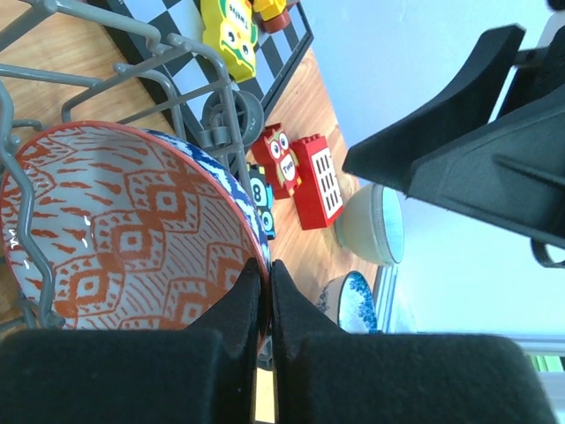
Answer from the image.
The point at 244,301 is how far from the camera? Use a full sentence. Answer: In camera coordinates, the point at 244,301 has a depth of 9.5 centimeters.
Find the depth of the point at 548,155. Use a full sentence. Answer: The depth of the point at 548,155 is 14.9 centimeters.
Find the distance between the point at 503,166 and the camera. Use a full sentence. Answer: The point at 503,166 is at a depth of 14.5 centimeters.
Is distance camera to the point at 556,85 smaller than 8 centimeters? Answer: No
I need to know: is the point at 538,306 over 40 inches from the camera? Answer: No
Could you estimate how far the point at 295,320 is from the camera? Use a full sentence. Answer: Seen from the camera, the point at 295,320 lies at a depth of 8.4 centimeters.
